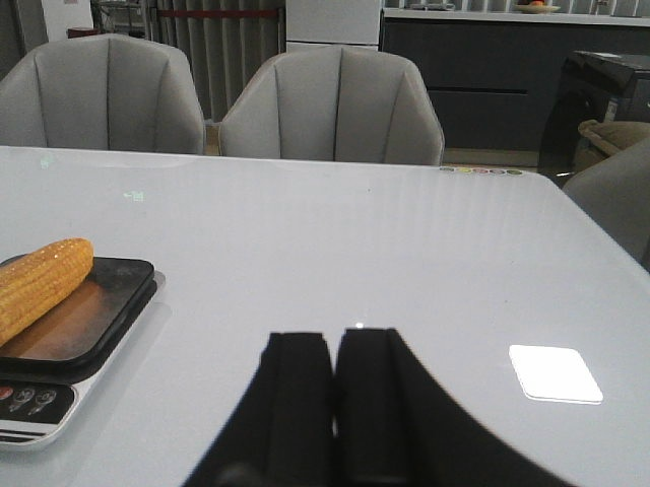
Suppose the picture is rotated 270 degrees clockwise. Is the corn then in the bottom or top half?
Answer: bottom
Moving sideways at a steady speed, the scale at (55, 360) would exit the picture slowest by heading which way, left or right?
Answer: right
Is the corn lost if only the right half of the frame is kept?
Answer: yes
